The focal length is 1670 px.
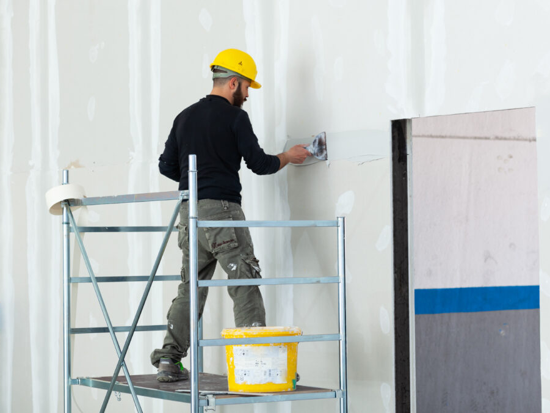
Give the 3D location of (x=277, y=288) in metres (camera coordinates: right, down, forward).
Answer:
(0.01, 0.43, 8.74)

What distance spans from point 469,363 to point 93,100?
2.96m

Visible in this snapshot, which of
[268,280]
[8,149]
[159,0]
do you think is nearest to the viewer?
[268,280]

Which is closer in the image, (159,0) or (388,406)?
(388,406)

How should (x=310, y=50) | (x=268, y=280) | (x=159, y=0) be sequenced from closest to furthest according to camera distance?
1. (x=268, y=280)
2. (x=310, y=50)
3. (x=159, y=0)

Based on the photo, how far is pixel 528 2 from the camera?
6734 millimetres

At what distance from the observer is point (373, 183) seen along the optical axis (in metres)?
7.77

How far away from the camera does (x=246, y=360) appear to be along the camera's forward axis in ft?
22.6

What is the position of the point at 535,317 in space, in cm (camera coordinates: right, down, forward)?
(185, 79, 1188)

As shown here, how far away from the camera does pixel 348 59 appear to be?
8019 millimetres

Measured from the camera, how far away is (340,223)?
23.7 feet

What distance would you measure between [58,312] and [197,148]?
382 centimetres

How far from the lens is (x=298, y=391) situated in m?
7.04

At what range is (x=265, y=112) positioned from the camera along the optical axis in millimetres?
8865

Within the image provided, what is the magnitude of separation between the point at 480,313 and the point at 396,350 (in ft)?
11.5

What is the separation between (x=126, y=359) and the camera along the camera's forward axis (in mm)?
10119

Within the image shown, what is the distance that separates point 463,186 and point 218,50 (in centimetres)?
229

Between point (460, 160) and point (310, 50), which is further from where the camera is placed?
point (460, 160)

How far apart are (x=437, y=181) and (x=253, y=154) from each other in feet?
10.2

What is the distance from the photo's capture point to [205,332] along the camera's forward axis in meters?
9.35

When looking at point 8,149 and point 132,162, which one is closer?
point 132,162

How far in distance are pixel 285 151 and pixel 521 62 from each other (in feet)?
6.96

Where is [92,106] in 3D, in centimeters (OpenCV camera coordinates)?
(-117, -64, 1077)
